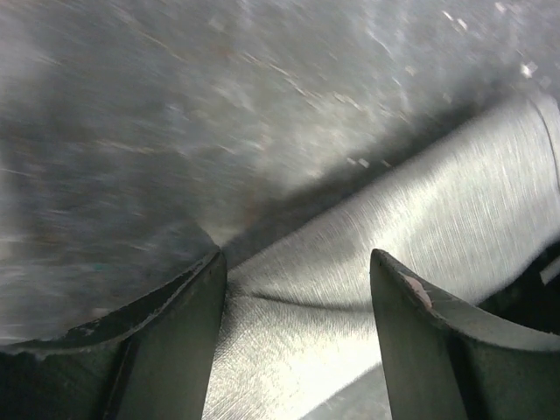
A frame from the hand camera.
1. the camera and the spot at column 299, row 233 less than 10 centimetres apart?
no
2. is the spot at column 457, row 248 closer than 7 centimetres to the camera
no
3. How far is the spot at column 171, row 141 from me, looking through this camera, in cm? Roughly is fine.
roughly 13 centimetres
4. Please tell me the depth of the spot at column 325, row 106 as seen from the camera. (Unit: cm) Roughly is fine.
roughly 15 centimetres
5. Say the depth of the spot at column 127, row 391. (Unit: cm) Roughly is fine.
roughly 7 centimetres
6. Estimate how far from the lens the spot at column 270, row 64 is. (Unit: cm) Roughly is fine.
roughly 13 centimetres
7. Distance from camera to the spot at column 97, row 346: does it exceed 4 centimetres?
yes
